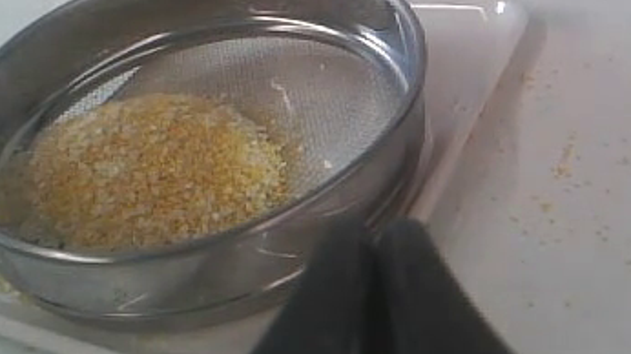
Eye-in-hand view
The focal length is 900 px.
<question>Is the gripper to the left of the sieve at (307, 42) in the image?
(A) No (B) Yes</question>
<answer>A</answer>
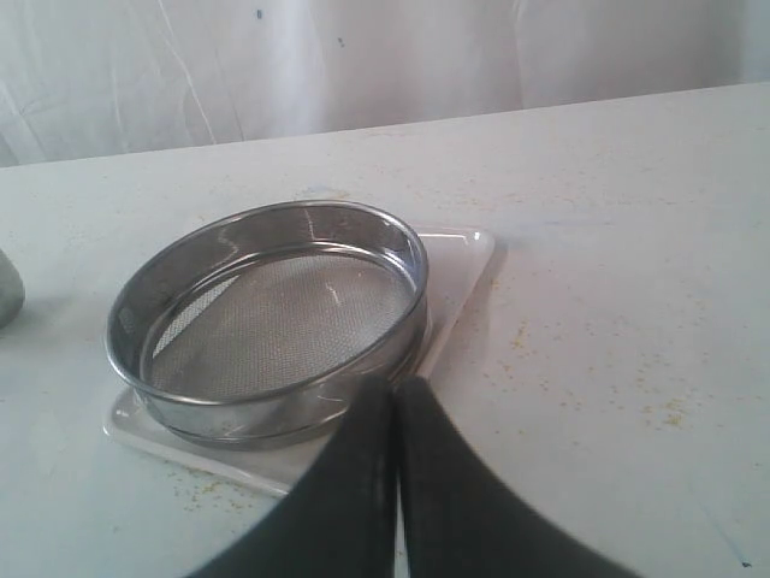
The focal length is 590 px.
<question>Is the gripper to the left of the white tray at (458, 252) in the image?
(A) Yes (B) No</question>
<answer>A</answer>
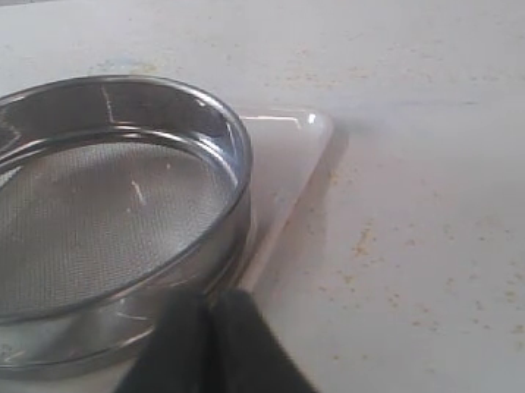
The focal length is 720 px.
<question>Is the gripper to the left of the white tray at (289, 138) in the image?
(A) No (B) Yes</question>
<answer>B</answer>
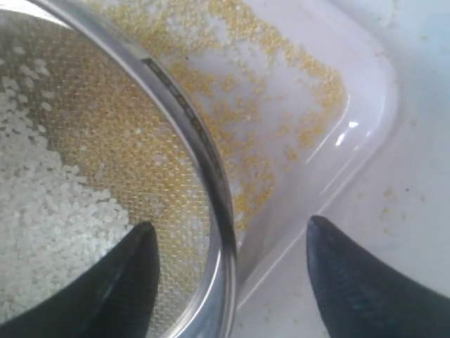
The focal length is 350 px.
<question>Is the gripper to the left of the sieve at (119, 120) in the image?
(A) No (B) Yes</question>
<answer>A</answer>
